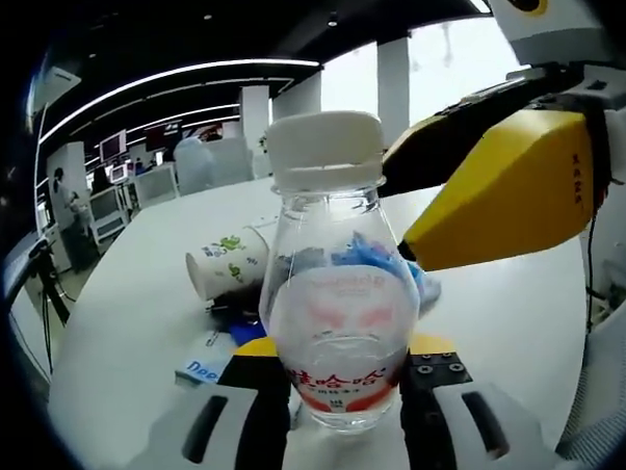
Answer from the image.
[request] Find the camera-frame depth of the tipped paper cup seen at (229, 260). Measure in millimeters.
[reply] 205 millimeters.
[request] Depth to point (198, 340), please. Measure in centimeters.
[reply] 18.9 centimeters.
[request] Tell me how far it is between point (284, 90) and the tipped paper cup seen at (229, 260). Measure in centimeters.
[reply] 658.6 centimeters.
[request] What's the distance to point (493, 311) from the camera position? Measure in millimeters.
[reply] 184 millimeters.
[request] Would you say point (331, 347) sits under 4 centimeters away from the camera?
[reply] No.
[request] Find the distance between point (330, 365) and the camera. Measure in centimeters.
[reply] 6.2 centimeters.
